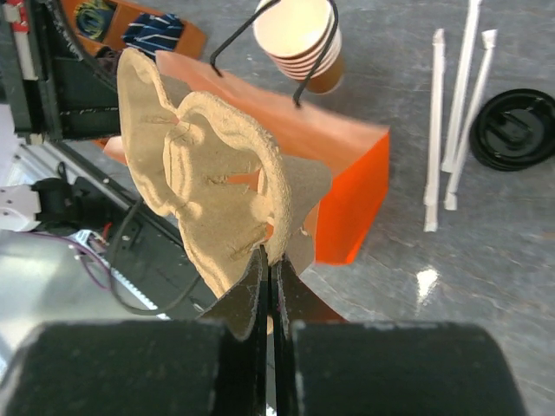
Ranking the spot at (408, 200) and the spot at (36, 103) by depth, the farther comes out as the spot at (408, 200).
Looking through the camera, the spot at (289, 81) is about 54.0 centimetres away.
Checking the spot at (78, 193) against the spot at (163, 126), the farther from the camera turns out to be the spot at (78, 193).
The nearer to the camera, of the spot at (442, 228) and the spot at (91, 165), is the spot at (442, 228).
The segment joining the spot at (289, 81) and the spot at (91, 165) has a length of 44.1 centimetres.
